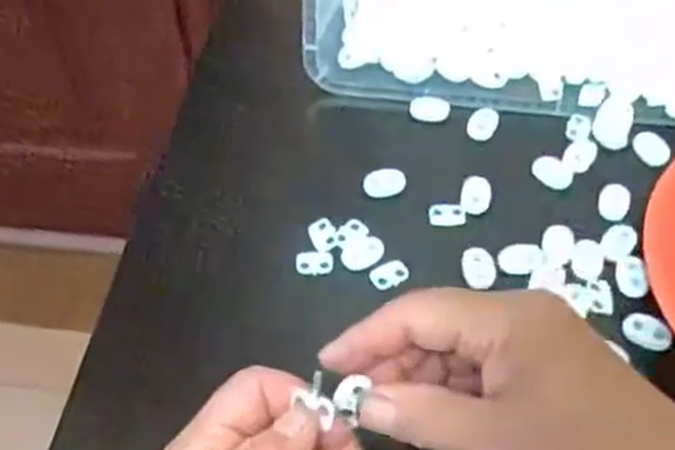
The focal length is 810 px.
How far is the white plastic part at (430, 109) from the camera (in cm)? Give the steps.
Edge pixels: (408, 107), (450, 112)
Actual size ~ 2.4 cm
Size in the image = sqrt((450 - 408)**2 + (112 - 107)**2) = 42 px
Distance = focal length * actual size / size in the image = 810 * 2.4 / 42 = 46.3 cm
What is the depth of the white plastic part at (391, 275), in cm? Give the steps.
Edge pixels: (372, 283), (406, 266)
Actual size ~ 2.0 cm
Size in the image = sqrt((406 - 372)**2 + (283 - 266)**2) = 38 px
Distance = focal length * actual size / size in the image = 810 * 2.0 / 38 = 42.6 cm
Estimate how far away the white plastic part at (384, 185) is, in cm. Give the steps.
Edge pixels: (362, 183), (406, 183)
Actual size ~ 2.4 cm
Size in the image = 406 - 362 = 44 px
Distance = focal length * actual size / size in the image = 810 * 2.4 / 44 = 44.2 cm
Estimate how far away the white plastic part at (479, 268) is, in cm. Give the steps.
Edge pixels: (479, 247), (479, 289)
Actual size ~ 2.1 cm
Size in the image = 289 - 247 = 42 px
Distance = focal length * actual size / size in the image = 810 * 2.1 / 42 = 40.5 cm
